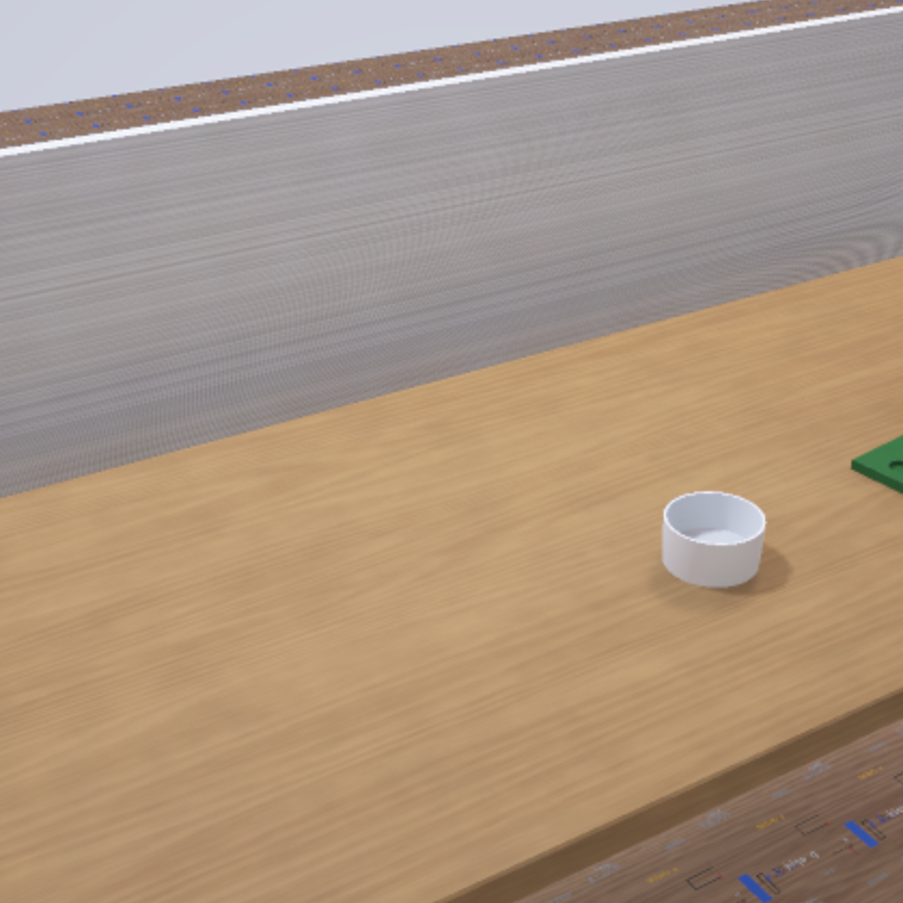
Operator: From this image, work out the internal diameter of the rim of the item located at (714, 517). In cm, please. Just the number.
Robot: 7.5
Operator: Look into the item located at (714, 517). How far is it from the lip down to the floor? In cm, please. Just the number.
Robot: 3.2
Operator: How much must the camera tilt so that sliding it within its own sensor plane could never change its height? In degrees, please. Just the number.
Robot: 61
